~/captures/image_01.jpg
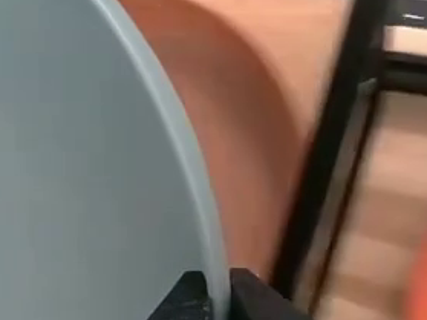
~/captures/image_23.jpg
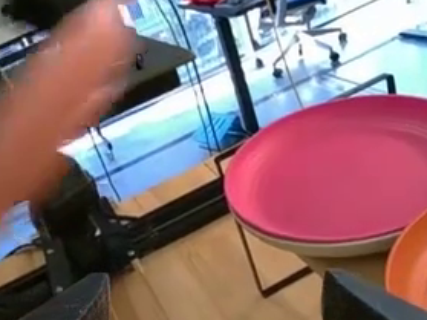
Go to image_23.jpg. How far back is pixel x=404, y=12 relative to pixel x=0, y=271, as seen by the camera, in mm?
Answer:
Something like 3084mm.
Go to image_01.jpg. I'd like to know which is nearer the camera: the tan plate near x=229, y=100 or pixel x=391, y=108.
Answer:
Looks like the tan plate near x=229, y=100.
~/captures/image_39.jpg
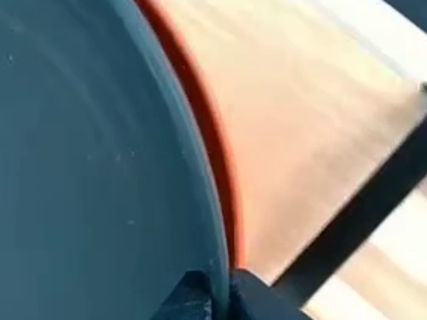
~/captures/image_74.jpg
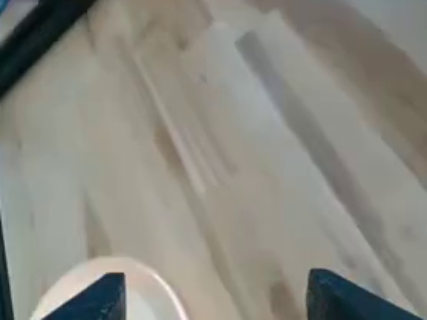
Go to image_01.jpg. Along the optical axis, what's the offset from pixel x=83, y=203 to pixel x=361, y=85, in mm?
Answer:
61mm, approximately.
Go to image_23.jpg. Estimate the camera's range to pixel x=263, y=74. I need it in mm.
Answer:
3746mm or so.
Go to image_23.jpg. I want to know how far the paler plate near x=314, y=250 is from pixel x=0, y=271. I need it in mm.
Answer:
Approximately 608mm.
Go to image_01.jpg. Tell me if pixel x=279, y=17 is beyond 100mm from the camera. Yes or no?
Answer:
Yes
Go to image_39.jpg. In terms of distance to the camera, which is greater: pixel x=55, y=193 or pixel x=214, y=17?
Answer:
The more distant is pixel x=214, y=17.
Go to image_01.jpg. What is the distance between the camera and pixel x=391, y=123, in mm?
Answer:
The camera is 340mm from pixel x=391, y=123.
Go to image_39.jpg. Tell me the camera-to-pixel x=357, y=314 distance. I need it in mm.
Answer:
I'd estimate 319mm.
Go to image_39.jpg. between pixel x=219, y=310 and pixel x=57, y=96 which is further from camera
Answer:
It's pixel x=57, y=96.
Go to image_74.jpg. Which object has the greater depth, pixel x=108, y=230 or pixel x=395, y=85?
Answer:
Pixel x=108, y=230 is further away.
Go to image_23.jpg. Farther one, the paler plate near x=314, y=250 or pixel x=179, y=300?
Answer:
Pixel x=179, y=300.
